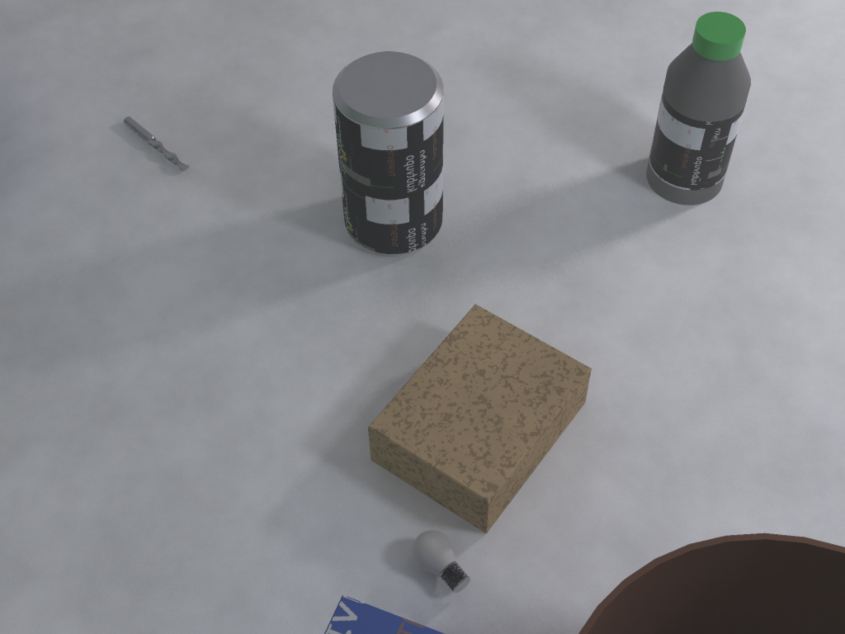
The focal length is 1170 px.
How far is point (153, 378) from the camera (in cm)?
71.5
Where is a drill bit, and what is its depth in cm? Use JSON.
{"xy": [153, 142], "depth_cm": 83.0}
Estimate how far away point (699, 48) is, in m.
0.71
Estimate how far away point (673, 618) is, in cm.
57.8
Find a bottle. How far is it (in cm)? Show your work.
Pixel: (700, 112)
Edges: (662, 97), (740, 118)
Apparent span = √((740 − 662)² + (118 − 97)²) = 81 px
Actual span ≈ 5.0 cm
Depth = focal length × actual span ÷ apparent span = 1170 × 5.0 ÷ 81 = 72.2 cm
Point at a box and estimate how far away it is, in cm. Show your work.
Pixel: (479, 416)
Edges: (419, 490), (535, 337)
Apparent span = √((535 − 419)² + (490 − 337)²) = 192 px
Actual span ≈ 11.2 cm
Depth = focal length × actual span ÷ apparent span = 1170 × 11.2 ÷ 192 = 68.2 cm
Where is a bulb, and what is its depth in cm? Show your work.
Pixel: (439, 559)
Edges: (422, 533), (454, 592)
Apparent span = √((454 − 422)² + (592 − 533)²) = 67 px
Actual span ≈ 3.5 cm
Depth = focal length × actual span ÷ apparent span = 1170 × 3.5 ÷ 67 = 61.1 cm
